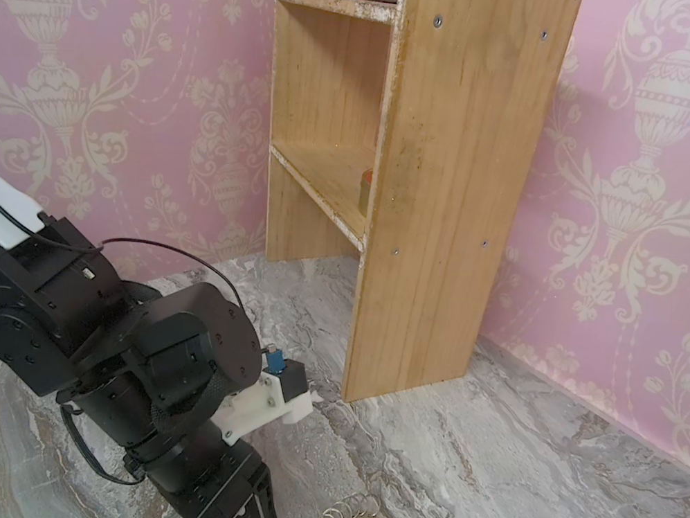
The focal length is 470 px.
[request] What depth does the camera see pixel (x=111, y=201) at?
[reply] About 31.1 inches.
[request] I need the depth offset of pixel (x=222, y=264) relative to pixel (x=324, y=383), please.
[reply] About 9.8 inches.
[request] In this picture, how far from the camera is pixel (x=523, y=32)?
[reply] About 18.8 inches.
[request] What is the depth value of pixel (x=523, y=221)?
[reply] About 28.6 inches.
[request] What distance separates pixel (x=596, y=93) from the camera?
[reply] About 24.4 inches.
[request] does pixel (x=421, y=242) sit further than 10 inches away from the lens
[reply] Yes.
